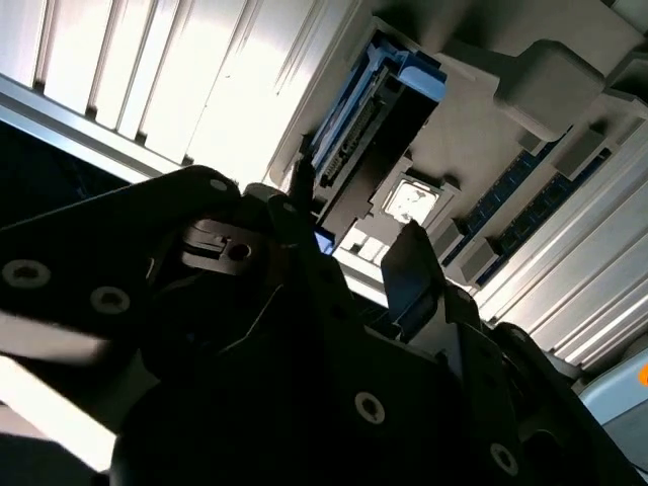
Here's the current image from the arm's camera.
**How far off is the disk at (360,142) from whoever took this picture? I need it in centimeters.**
15.3 centimeters from the camera.

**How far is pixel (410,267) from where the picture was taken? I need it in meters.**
That's 0.139 meters.

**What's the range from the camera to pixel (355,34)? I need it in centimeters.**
I'd say 26.8 centimeters.

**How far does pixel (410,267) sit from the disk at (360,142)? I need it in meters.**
Around 0.051 meters.

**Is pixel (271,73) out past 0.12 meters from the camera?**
Yes.

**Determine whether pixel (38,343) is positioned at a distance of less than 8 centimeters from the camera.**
Yes.

